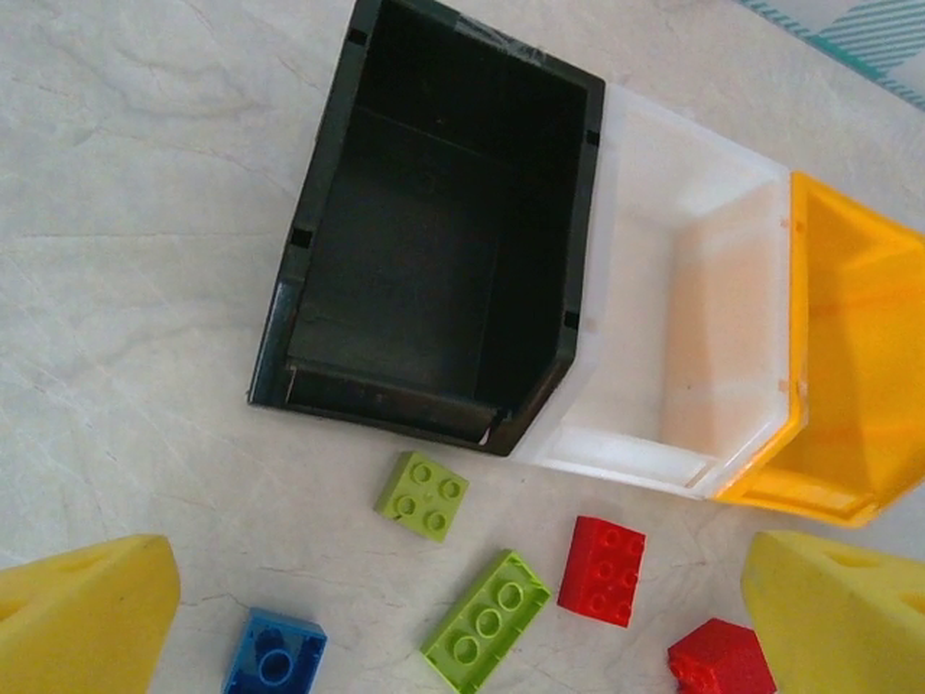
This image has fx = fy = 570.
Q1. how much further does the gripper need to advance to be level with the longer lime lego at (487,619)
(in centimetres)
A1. 12.0 centimetres

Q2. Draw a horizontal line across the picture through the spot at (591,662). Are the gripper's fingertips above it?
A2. yes

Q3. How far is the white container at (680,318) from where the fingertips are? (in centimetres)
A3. 29.6 centimetres

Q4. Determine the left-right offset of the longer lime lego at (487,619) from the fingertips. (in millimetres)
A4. 16 millimetres to the right

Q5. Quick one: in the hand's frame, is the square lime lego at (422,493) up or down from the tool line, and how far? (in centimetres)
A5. 10.2 centimetres down

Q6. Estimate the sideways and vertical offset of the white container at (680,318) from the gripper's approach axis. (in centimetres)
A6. 13.9 centimetres to the right; 6.4 centimetres down

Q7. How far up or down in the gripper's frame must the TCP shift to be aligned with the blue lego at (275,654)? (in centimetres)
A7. 13.8 centimetres down

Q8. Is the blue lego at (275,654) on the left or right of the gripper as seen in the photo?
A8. left

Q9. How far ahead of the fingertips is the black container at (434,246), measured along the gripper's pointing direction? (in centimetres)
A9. 22.9 centimetres

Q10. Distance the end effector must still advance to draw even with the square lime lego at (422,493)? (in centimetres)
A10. 13.8 centimetres

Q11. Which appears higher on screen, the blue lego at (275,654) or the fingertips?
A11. the fingertips

